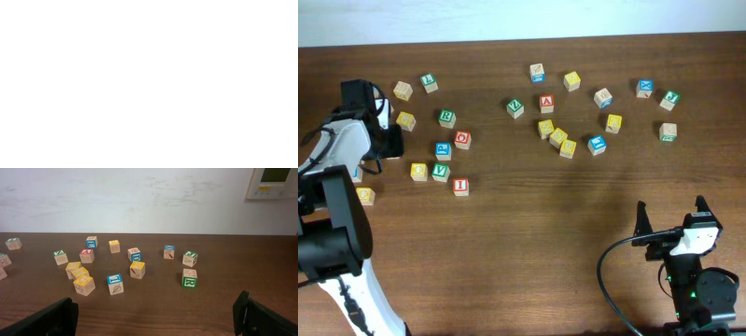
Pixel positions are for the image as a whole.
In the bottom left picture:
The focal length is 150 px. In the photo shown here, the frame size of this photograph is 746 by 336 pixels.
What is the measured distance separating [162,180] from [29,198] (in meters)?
0.509

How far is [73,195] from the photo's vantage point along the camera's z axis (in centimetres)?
56.6

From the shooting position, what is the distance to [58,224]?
24.67 inches

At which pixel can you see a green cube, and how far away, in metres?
[189, 279], 0.336 metres

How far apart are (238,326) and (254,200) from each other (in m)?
0.624

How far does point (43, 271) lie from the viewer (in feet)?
1.338

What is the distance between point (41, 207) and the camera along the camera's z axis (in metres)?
0.592

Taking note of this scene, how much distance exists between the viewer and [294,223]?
0.591 meters

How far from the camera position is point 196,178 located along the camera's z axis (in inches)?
20.67

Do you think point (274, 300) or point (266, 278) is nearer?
point (274, 300)

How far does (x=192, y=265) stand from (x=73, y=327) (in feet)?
1.197

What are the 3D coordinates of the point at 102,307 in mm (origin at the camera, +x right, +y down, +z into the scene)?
(-90, 111, 301)

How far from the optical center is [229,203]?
1.844ft

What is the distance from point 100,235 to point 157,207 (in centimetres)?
25.1

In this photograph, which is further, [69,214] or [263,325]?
[69,214]

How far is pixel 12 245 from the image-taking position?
511 mm

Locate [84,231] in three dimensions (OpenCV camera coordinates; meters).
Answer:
(-0.268, -0.084, 0.639)

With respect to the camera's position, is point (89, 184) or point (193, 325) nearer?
point (193, 325)
